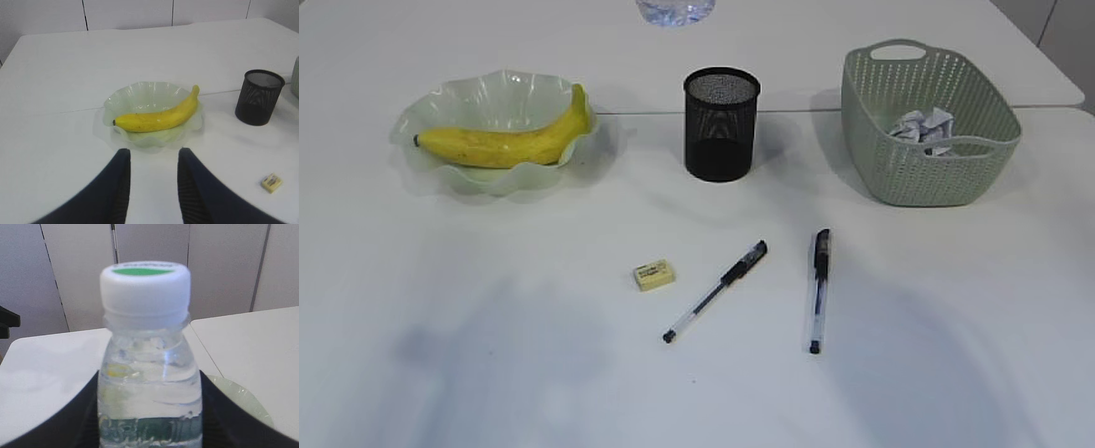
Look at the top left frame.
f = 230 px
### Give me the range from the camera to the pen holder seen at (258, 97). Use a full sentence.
From the lens, the pen holder seen at (258, 97) is about 49.6 centimetres away.

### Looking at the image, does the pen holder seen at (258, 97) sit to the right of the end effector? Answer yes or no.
yes

